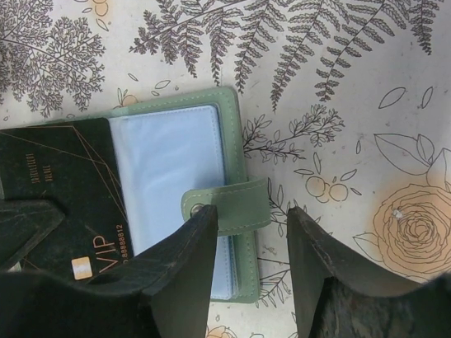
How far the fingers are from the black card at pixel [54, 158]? Something like 10.7 centimetres.
